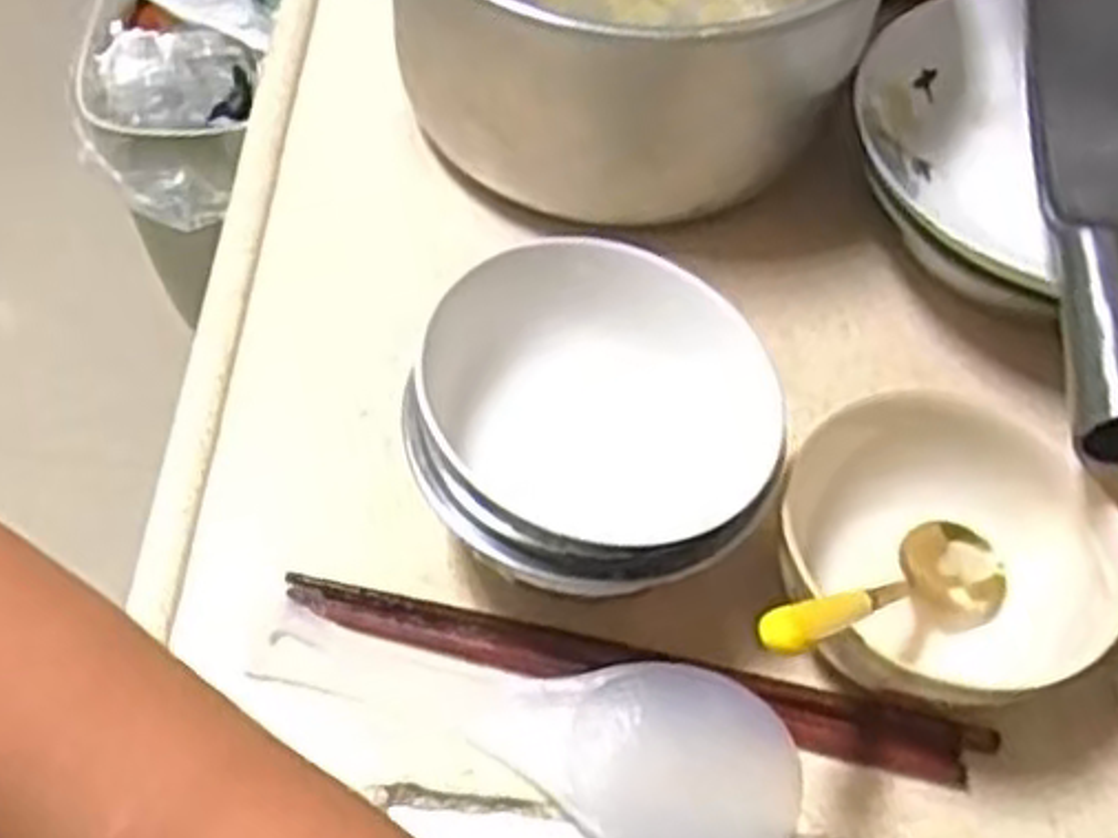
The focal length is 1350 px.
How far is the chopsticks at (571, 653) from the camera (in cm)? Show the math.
Edge pixels: (287, 576), (994, 752)
Real span across the view ≈ 26.7 cm
Span in the image = √((994 - 287)² + (752 - 576)²) = 729 px
Distance from the camera = focal length × real span / span in the image = 1350 × 26.7 / 729 = 49.4 cm
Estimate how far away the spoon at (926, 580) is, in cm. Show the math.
Edge pixels: (758, 618), (1007, 579)
Real span across the view ≈ 8.4 cm
Span in the image = √((1007 - 758)² + (618 - 579)²) = 252 px
Distance from the camera = focal length × real span / span in the image = 1350 × 8.4 / 252 = 45.0 cm
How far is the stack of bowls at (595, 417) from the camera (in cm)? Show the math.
Edge pixels: (403, 417), (788, 417)
Real span across the view ≈ 14.2 cm
Span in the image = 788 - 403 = 385 px
Distance from the camera = focal length × real span / span in the image = 1350 × 14.2 / 385 = 49.8 cm
